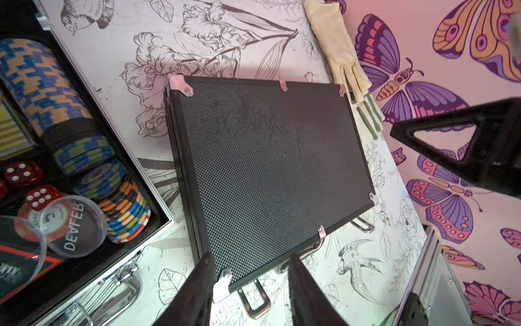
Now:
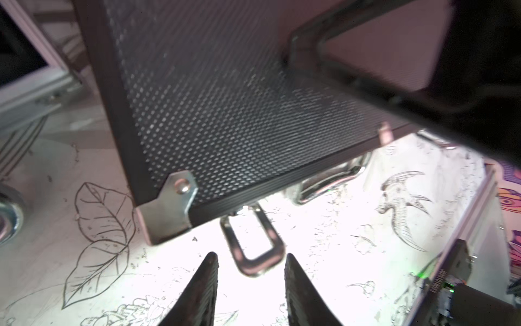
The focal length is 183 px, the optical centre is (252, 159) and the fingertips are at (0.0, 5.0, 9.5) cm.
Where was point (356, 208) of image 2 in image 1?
[321, 272]
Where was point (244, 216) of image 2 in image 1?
[250, 286]
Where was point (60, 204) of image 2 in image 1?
[151, 282]
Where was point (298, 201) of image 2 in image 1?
[279, 270]
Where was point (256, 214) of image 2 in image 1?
[255, 284]
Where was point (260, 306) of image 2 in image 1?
out of view
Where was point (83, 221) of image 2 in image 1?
[161, 292]
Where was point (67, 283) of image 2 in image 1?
out of view
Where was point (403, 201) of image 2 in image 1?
[358, 263]
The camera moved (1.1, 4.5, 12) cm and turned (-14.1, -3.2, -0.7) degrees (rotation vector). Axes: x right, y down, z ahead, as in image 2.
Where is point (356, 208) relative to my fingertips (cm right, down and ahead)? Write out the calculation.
Match in image 1: (321, 272)
Lens distortion: small
With the camera's turn undone = (321, 272) rotated by (14.1, 3.2, 0.7) degrees = (324, 219)
Parallax in x = 324 − 356 = -32 px
Pixels from centre = 324 − 252 = 72 px
Depth = (focal length × move right − pixels from centre × move ahead) / parallax = (183 × 1.1 − 72 × 12) / (-32) = (201.3 − 864) / (-32) = -662.7 / (-32) = 20.7 cm
Right of the camera ≈ 11.8 cm
Down from the camera ≈ 5.2 cm
Offset = (right, down, depth) − fingertips = (11.8, 5.2, 20.7) − (0.0, 5.0, 9.5) = (11.8, 0.2, 11.2) cm
Would the fingertips close on that exact spot? no
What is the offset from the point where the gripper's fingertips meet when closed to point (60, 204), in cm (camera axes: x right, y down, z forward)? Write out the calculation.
Match in image 1: (151, 282)
Lens distortion: small
With the camera's turn undone = (151, 282) rotated by (14.1, 3.2, 0.7) degrees = (174, 222)
Parallax in x = 174 − 60 = 114 px
Pixels from centre = 174 − 252 = -78 px
Depth = (focal length × move right − pixels from centre × move ahead) / parallax = (183 × 1.1 − (-78) × 12) / 114 = (201.3 − (-936)) / 114 = 1137.3 / 114 = 10.0 cm
Right of the camera ≈ -10.5 cm
Down from the camera ≈ 2.3 cm
Offset = (right, down, depth) − fingertips = (-10.5, 2.3, 10.0) − (0.0, 5.0, 9.5) = (-10.5, -2.7, 0.5) cm
Would the fingertips close on that exact spot? no
